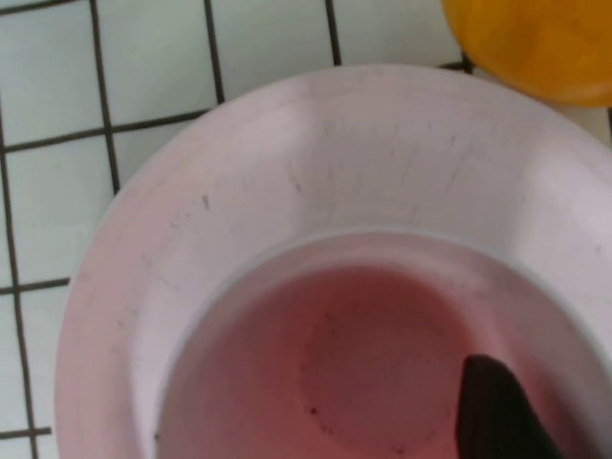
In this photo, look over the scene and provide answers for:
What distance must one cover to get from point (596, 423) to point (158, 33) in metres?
0.22

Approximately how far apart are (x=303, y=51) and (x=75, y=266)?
13.2 centimetres

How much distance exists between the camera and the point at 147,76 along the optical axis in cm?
24.4

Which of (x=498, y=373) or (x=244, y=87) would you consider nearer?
(x=498, y=373)

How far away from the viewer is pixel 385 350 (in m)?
0.20

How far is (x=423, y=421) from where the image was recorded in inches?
7.91

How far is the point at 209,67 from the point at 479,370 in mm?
178

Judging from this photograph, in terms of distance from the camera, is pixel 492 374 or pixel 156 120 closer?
pixel 492 374

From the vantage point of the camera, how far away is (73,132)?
0.25m

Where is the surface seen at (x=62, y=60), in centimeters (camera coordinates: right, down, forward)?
(-10.3, -7.7, 25.5)

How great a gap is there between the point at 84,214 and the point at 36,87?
0.201ft

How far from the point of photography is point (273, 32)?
0.772 feet

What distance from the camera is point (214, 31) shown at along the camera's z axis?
241 mm

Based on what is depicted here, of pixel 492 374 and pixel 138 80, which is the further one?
pixel 138 80

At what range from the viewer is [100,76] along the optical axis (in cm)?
25.1

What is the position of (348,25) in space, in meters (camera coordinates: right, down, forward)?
(0.020, -0.084, 0.231)

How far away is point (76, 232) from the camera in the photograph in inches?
9.82

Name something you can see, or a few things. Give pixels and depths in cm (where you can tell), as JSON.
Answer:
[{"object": "plate", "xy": [125, 286]}, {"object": "cup", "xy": [363, 353], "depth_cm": 20.5}]
